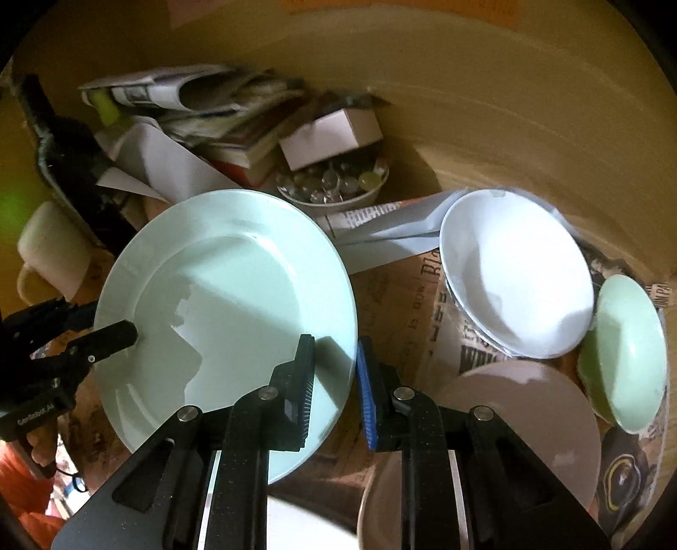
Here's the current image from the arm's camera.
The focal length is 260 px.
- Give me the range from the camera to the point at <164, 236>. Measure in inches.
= 6.3
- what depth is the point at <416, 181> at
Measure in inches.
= 10.2
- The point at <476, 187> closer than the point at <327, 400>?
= no
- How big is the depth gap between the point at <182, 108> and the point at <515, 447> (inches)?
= 4.1
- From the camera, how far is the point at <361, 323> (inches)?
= 7.6
